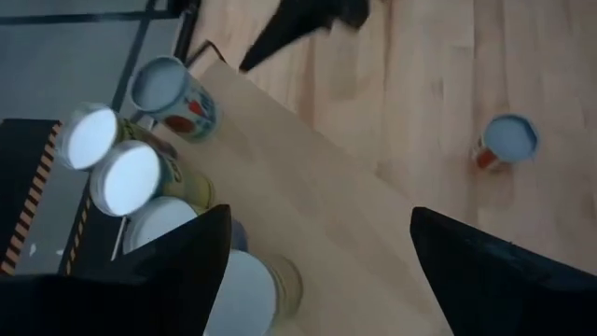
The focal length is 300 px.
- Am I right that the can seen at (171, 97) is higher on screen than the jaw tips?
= Yes
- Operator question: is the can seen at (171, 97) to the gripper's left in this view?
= Yes
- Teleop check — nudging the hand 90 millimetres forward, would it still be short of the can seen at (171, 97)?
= Yes
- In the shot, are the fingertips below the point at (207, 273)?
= No
